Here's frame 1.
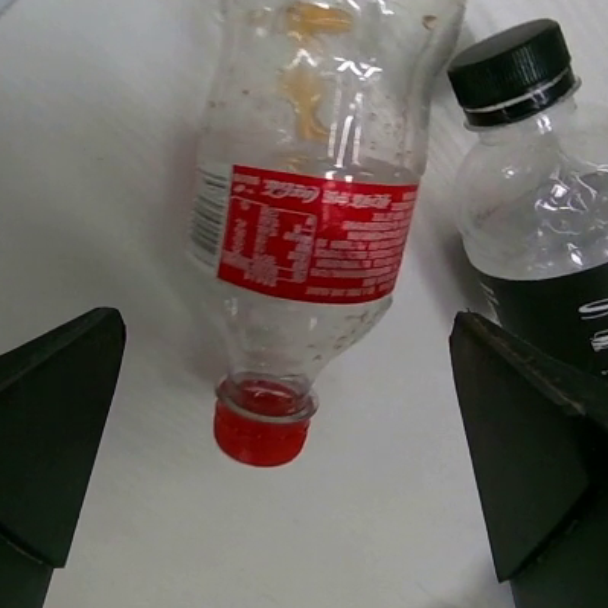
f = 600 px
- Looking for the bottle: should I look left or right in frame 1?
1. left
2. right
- 2.
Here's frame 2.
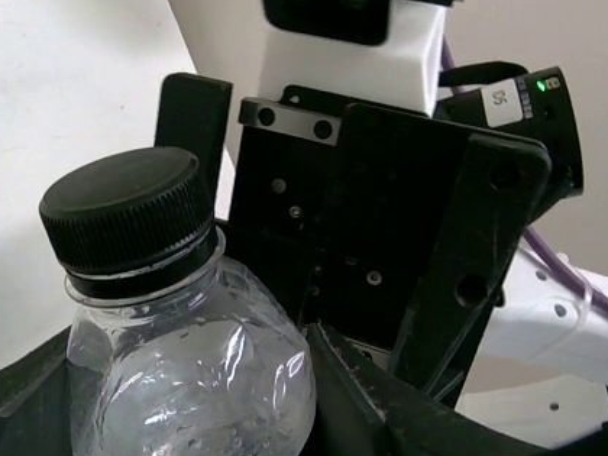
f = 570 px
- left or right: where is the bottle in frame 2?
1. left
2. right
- 1.
